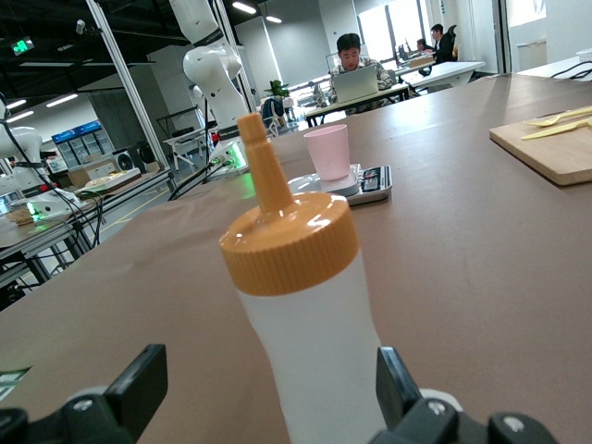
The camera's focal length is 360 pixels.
Prompt: Is pixel (213, 84) nearer to the camera than the laptop seen at (356, 82), or the other way round? Tell me briefly.
Response: Pixel (213, 84) is the nearer one.

Prompt: Pixel (463, 96) is how far from the camera (inches)? Tell me briefly.
Response: 51.6 inches from the camera.

Prompt: Quick one: pixel (177, 320) or pixel (348, 167), which is farther out from the camera? Tell me briefly.
Response: Pixel (348, 167), it's more distant.

